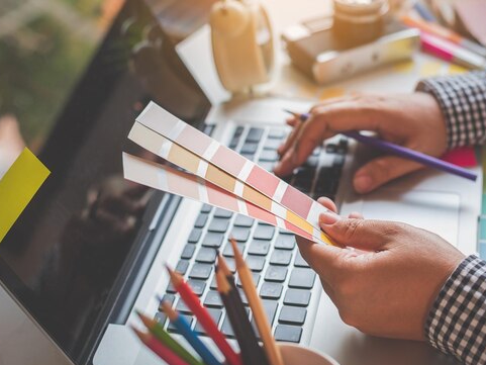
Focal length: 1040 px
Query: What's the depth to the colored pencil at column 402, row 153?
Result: 991 millimeters
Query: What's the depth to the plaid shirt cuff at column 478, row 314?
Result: 804 millimeters
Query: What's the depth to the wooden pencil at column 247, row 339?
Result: 662 millimeters
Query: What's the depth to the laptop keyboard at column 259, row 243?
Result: 937 millimeters
